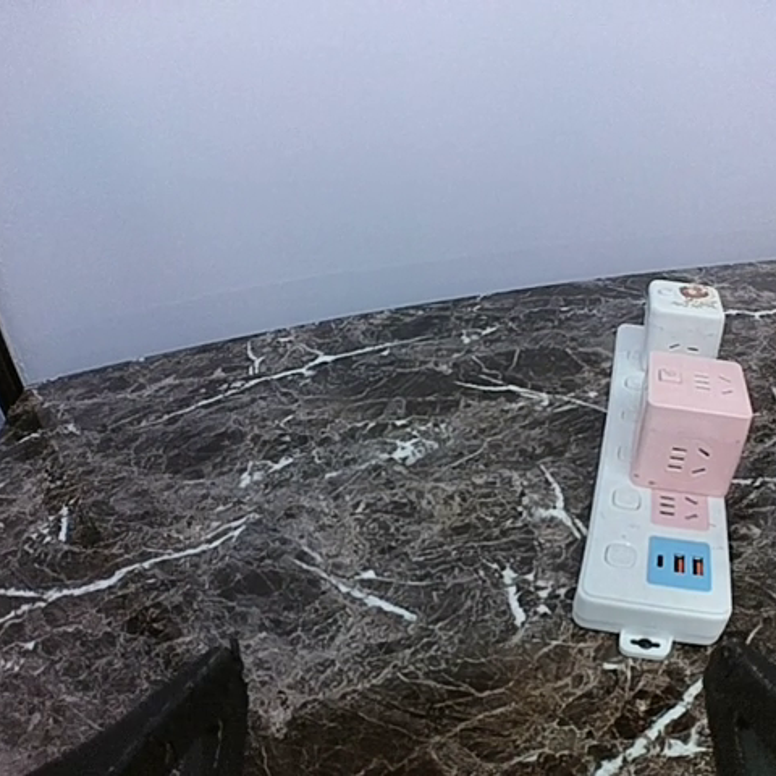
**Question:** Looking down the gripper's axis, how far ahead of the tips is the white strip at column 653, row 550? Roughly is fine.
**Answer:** ~0.15 m

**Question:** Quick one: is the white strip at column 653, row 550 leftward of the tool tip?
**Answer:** no

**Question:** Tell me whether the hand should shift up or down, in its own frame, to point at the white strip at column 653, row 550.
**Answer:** down

